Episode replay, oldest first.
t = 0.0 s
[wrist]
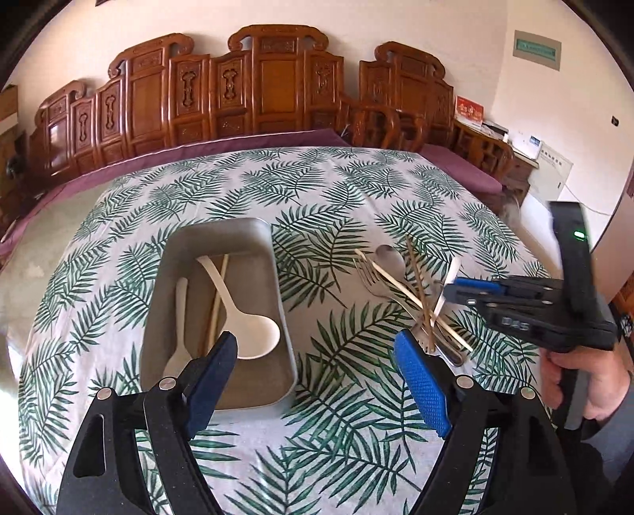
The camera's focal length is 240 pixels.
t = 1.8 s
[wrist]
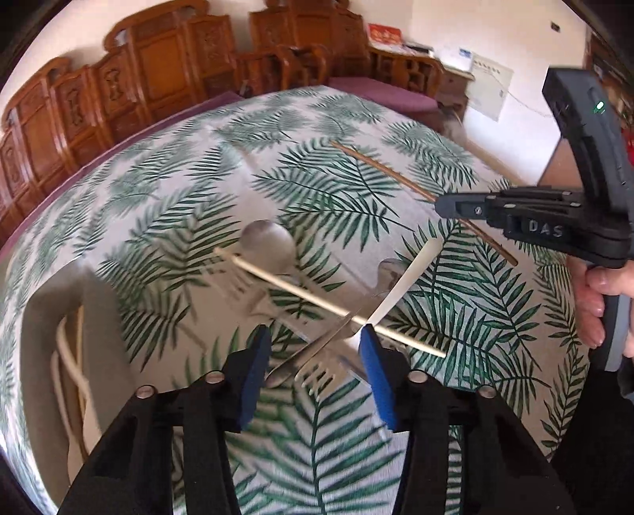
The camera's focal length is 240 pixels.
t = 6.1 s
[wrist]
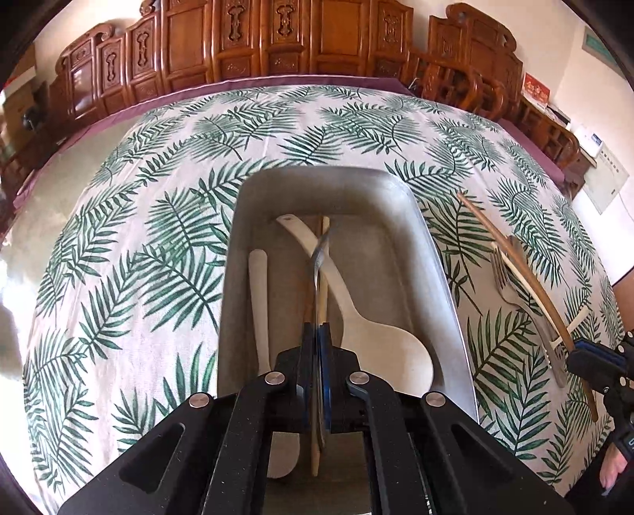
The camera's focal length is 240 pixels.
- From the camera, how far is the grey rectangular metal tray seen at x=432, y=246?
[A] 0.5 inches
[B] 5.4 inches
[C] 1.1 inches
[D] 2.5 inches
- B
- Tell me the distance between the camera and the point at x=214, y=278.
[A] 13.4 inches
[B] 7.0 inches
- B
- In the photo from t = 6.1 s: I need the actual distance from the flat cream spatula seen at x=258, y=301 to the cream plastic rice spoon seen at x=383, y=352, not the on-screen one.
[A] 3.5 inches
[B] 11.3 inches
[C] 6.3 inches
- A
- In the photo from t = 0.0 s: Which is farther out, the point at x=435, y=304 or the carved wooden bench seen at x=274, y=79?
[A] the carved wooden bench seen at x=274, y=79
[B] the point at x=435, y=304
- A
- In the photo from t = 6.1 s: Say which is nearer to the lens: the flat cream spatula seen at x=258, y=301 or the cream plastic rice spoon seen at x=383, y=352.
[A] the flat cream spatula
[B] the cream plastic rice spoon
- B
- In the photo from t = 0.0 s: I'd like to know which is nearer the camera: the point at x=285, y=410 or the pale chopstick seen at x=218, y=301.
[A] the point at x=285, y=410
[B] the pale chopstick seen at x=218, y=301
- A
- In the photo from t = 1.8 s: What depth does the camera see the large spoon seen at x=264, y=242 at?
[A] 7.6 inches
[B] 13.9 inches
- A
